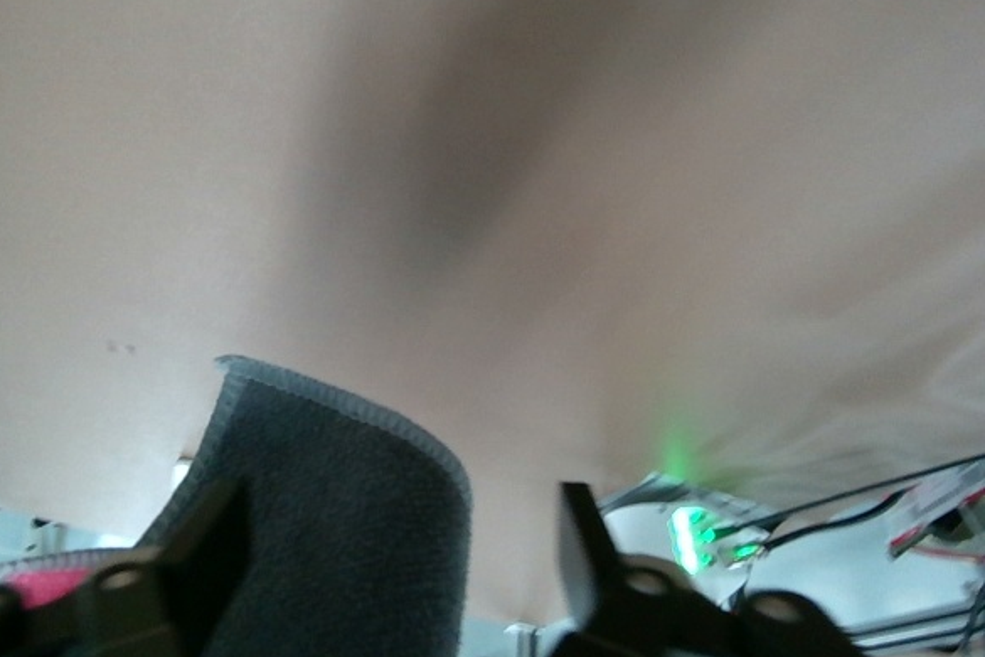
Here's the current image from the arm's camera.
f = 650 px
From the wrist camera view, is the cloth at (x=339, y=534) on the gripper's left side? Answer yes or no. yes
